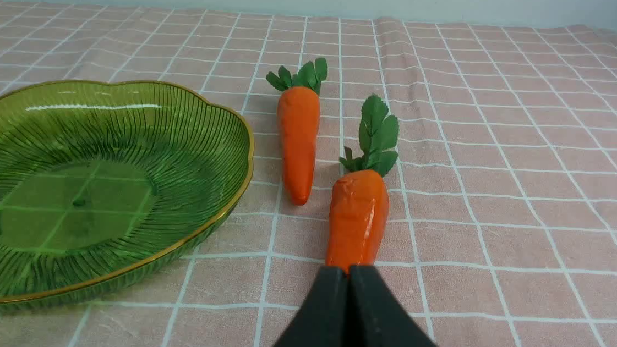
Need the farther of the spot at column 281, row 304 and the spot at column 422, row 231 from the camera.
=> The spot at column 422, row 231.
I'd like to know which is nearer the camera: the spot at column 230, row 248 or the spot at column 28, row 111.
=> The spot at column 230, row 248.
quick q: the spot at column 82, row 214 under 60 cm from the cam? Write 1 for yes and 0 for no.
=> 1
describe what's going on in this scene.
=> orange carrots with green leafy tops are lying on a pale surface with a grid of white lines. a green see-through dish with a gold-looking rim sits on the left, partly out of view. a dark gripper reaches in from the bottom edge, by the nearer carrot.
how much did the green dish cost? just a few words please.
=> can't tell from the photo
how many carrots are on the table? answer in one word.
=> two
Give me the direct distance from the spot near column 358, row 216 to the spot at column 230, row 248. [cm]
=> 8.5 cm.
